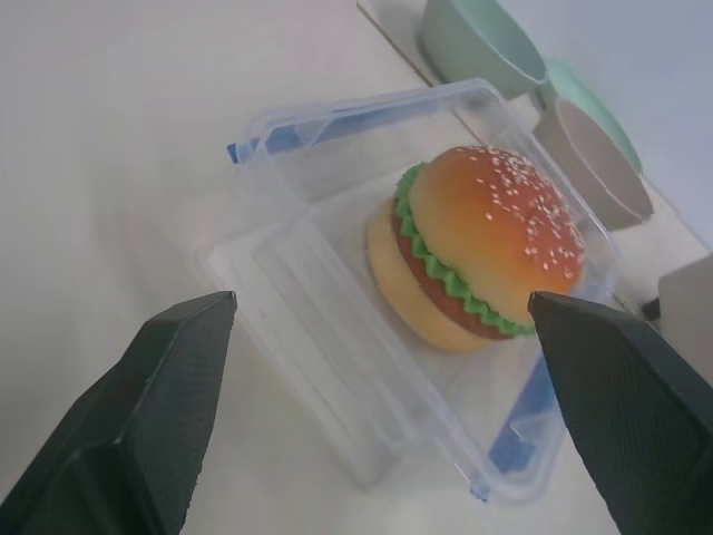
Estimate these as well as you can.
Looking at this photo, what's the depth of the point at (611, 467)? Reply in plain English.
Relative to the camera, the point at (611, 467) sits at a depth of 7.2 centimeters.
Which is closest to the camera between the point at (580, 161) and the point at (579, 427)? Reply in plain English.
Comparing the point at (580, 161) and the point at (579, 427), the smaller distance from the camera belongs to the point at (579, 427).
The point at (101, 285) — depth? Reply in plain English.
Relative to the camera, the point at (101, 285) sits at a depth of 14.4 centimeters.
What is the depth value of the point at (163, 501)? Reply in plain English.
From where the picture was taken, the point at (163, 501) is about 6.4 centimeters away.
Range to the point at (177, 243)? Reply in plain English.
The point at (177, 243) lies at roughly 16.6 centimeters from the camera.
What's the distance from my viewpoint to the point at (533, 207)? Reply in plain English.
The camera is separated from the point at (533, 207) by 19.9 centimeters.
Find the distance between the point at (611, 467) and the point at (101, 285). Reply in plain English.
The actual distance between the point at (611, 467) and the point at (101, 285) is close to 14.8 centimeters.
